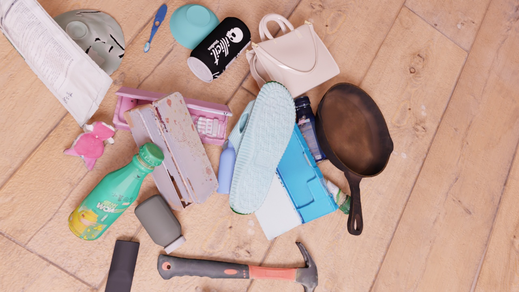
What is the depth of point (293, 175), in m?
0.791
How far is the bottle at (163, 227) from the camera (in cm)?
72.0
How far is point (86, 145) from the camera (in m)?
0.705
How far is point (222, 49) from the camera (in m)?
0.796
